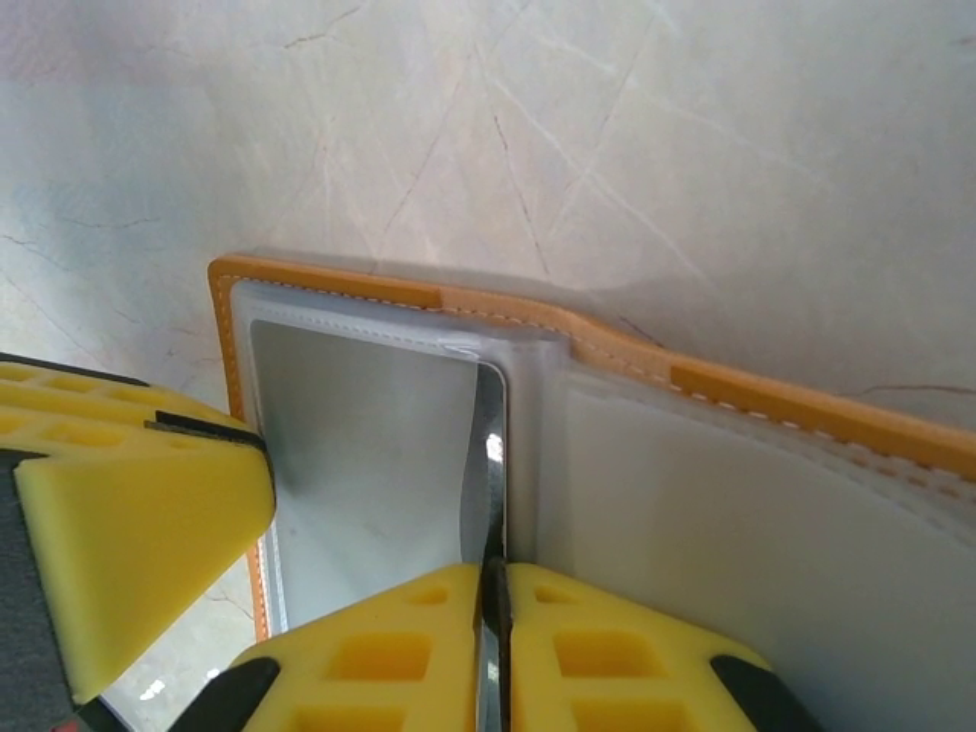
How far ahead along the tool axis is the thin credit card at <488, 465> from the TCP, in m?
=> 0.005m
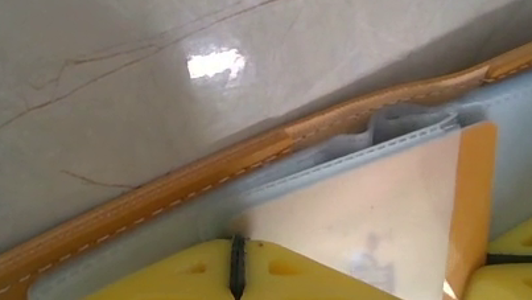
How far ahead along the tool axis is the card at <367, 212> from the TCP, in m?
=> 0.009m
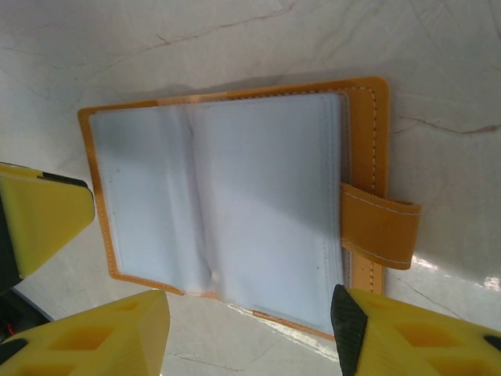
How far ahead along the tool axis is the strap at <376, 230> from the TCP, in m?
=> 0.014m
